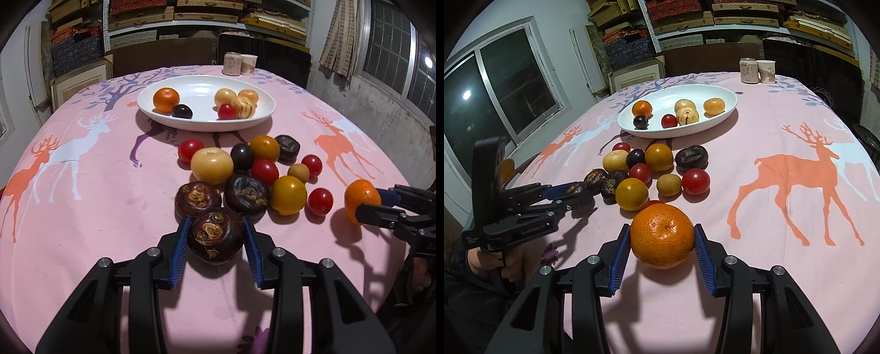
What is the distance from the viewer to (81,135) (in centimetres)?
22.6

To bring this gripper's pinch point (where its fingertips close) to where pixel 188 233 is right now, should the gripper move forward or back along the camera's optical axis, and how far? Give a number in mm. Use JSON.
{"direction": "back", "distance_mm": 24}

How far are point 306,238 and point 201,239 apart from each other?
106 millimetres

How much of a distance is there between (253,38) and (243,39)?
0.089 metres

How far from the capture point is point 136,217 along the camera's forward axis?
14.2cm

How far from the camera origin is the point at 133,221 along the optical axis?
0.138 metres

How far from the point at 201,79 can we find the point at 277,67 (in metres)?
1.336

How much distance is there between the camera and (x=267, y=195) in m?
0.149

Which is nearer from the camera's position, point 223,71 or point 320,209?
point 320,209

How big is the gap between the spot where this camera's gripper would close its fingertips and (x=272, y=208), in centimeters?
5.9

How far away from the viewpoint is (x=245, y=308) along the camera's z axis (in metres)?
0.094

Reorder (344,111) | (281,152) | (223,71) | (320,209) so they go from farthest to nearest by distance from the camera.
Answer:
(344,111) → (223,71) → (281,152) → (320,209)

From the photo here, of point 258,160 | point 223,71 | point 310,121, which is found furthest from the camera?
point 223,71

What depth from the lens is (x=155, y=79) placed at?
45.7 cm

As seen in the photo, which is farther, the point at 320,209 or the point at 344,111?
the point at 344,111

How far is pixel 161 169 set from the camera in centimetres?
18.6

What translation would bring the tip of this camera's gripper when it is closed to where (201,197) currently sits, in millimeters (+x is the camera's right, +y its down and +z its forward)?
(-11, -20, 9)

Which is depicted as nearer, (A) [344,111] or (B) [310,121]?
(B) [310,121]

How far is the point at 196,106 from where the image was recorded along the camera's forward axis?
0.292 meters

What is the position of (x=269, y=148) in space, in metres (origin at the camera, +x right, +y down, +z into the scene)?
(0.061, -0.035, 0.180)

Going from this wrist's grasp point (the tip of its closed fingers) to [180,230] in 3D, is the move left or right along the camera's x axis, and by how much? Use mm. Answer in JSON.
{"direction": "left", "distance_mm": 22}

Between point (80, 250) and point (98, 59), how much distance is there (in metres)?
1.516

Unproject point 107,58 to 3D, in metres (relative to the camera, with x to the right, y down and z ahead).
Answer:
(-0.848, -0.958, 0.849)

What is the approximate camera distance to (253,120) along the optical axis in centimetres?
21.4

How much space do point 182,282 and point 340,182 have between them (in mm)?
235

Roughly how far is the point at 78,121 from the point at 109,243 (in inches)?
12.41

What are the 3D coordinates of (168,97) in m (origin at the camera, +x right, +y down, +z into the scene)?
(-0.077, -0.134, 0.241)
